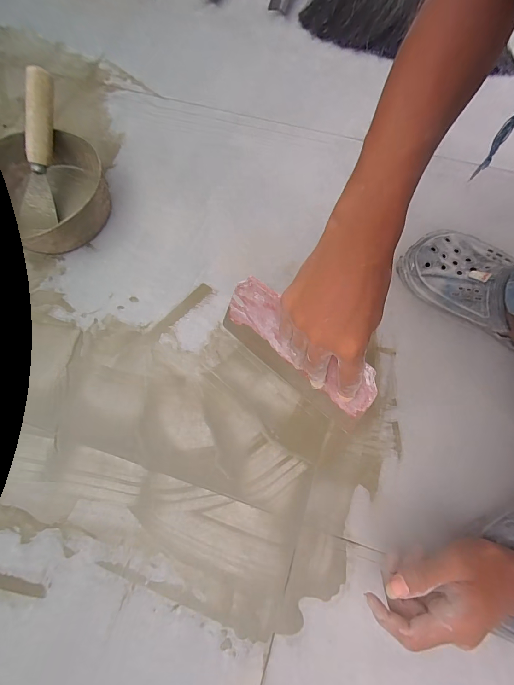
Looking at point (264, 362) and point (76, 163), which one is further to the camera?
point (76, 163)

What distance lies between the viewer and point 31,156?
0.456 m

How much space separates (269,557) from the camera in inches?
14.08

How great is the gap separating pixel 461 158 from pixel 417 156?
395mm

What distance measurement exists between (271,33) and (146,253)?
53.3 centimetres

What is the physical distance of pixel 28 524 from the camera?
1.243ft

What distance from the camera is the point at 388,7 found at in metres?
0.587

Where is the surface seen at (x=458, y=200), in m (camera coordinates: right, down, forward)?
(0.344, -0.242, 0.544)

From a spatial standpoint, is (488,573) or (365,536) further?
(365,536)

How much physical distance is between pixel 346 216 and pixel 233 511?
1.103ft

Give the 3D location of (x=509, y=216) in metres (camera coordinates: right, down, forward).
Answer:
(0.418, -0.209, 0.529)

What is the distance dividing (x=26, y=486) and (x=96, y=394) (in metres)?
0.131

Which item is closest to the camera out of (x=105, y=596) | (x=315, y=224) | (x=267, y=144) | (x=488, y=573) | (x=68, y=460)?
(x=488, y=573)

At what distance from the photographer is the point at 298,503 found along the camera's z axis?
377 millimetres

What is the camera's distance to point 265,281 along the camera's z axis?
47.0cm

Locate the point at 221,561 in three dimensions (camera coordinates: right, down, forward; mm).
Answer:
(-40, 247, 359)

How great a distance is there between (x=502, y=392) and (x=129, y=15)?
3.139ft

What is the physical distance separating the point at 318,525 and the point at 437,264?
358mm

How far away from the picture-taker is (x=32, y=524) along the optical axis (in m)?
0.379

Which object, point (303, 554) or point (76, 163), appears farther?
point (76, 163)

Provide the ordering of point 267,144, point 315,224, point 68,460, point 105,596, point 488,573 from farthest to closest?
point 267,144, point 315,224, point 68,460, point 105,596, point 488,573

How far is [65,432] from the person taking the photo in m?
0.404

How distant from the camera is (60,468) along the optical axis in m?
0.392
